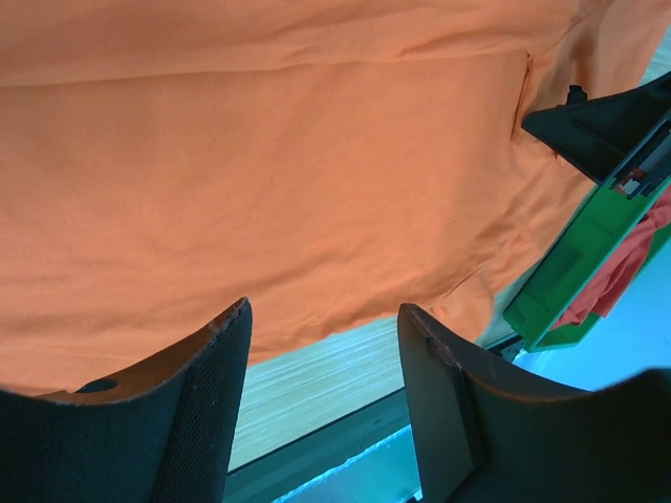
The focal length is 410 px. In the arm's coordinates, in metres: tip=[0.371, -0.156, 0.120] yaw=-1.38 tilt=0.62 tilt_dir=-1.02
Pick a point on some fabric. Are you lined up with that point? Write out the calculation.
Fabric: at (322, 159)
Going straight down, the gripper lands at: (217, 186)
Gap right in the picture ≈ 0.065 m
Gap up in the picture ≈ -0.001 m
Picture right, in the arm's axes = (cos(yaw), sin(yaw)) = (cos(-1.38), sin(-1.38)) = (0.190, -0.982)
Picture up, in the arm's axes = (-sin(yaw), cos(yaw)) = (0.982, 0.190)
Move = gap right × picture right + gap up × picture up = 0.065 × (0.190, -0.982) + (-0.001) × (0.982, 0.190) = (0.011, -0.064) m
Target = tip + move = (0.371, -0.156) + (0.011, -0.064) = (0.382, -0.220) m
Length of the move = √(0.011² + (-0.064)²) = 0.065 m
Lined up (within 0.02 m)? 0.065 ≥ 0.02, so no
